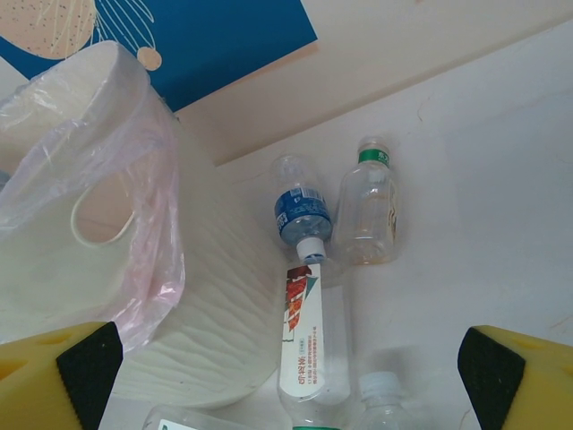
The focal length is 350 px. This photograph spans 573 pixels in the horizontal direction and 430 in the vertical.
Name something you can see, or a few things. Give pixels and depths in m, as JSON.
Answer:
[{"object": "blue-labelled bottle", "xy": [303, 215], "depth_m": 0.401}, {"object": "red-and-white-labelled bottle", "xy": [313, 345], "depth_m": 0.300}, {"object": "green-capped bottle", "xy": [369, 202], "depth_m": 0.385}]

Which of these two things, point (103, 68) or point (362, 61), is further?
point (362, 61)

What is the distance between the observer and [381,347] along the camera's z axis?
336mm

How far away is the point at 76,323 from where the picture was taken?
202mm

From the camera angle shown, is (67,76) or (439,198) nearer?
(67,76)

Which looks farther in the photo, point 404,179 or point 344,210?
point 404,179

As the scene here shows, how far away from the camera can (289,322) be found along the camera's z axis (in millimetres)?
321

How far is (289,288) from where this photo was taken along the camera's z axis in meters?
0.339

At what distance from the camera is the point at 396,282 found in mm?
365

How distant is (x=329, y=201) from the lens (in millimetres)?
474

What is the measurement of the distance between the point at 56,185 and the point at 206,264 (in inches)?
4.61

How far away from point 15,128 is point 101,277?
255mm

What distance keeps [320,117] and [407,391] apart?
1.374ft

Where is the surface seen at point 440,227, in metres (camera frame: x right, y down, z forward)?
(0.167, 0.014, 0.376)

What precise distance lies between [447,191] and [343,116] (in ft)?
0.757

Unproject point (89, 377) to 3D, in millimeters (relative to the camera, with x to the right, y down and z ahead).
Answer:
(-46, 38, 82)

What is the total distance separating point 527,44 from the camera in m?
0.463

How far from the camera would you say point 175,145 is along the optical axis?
231mm
